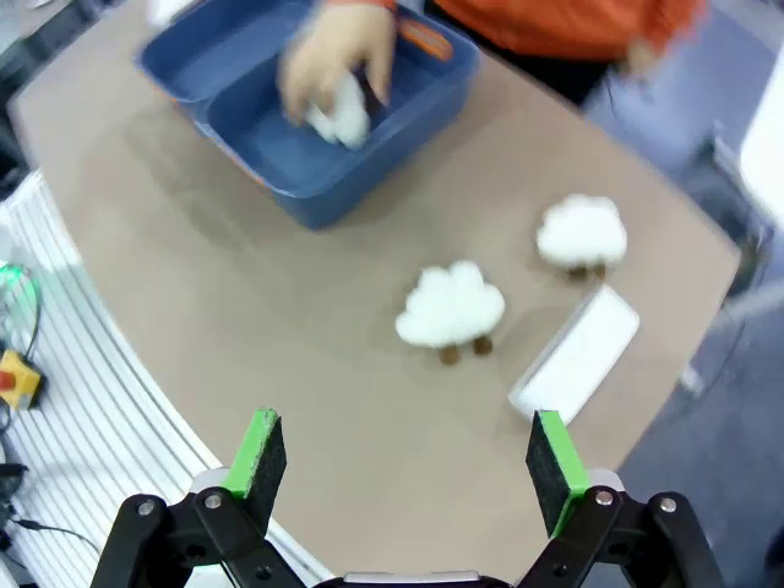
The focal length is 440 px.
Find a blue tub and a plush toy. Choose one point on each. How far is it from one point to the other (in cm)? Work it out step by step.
Blue tub: at (213, 60), depth ≈ 55.9 cm
Plush toy: at (453, 309), depth ≈ 41.1 cm
Offset in the image plane ≈ 49.1 cm
Depth offset = 55.9 - 41.1 = 14.8 cm
Distance = sqrt(offset in the image plane^2 + depth offset^2) = sqrt(49.1^2 + 14.8^2) = 51.3 cm
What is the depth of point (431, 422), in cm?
41.9
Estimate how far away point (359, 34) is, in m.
0.394
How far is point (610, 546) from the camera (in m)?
0.087
